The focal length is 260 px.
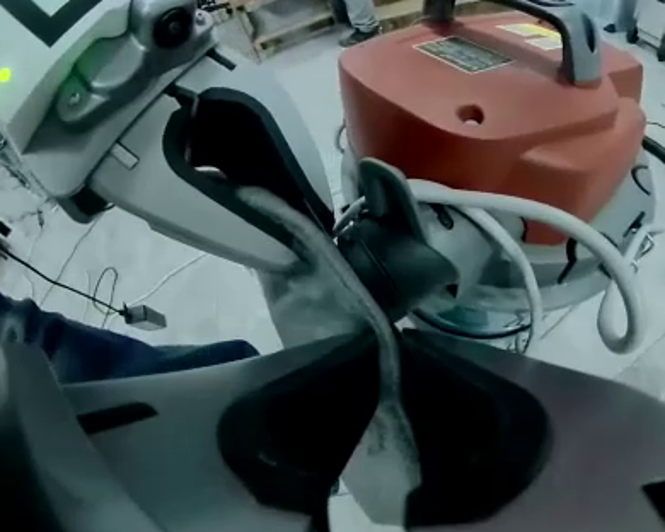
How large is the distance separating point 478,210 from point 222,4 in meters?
2.769

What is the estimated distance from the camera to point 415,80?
10.7 cm

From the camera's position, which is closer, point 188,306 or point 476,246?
point 476,246

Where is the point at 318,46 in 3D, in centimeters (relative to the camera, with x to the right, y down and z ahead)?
(-15.2, -129.0, 121.2)

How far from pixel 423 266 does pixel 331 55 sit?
4.896 feet

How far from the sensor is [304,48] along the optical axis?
49.50 inches

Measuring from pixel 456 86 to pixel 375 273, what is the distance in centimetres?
10.3

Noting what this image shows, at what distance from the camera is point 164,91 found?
0.305 feet

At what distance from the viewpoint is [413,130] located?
10.2 cm

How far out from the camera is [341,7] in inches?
46.52

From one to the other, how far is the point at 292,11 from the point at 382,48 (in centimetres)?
201.2

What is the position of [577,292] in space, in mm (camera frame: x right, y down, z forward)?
(166, 28, 133)

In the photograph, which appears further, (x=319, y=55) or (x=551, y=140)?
(x=319, y=55)

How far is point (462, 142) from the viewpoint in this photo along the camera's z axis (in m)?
0.088

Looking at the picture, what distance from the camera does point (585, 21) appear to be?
0.166 ft

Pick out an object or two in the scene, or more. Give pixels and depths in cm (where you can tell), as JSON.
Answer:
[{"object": "red vacuum", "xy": [498, 115], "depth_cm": 8.4}, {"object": "white hose", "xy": [623, 277]}]

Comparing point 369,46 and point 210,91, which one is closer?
point 210,91

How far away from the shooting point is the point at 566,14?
0.052m
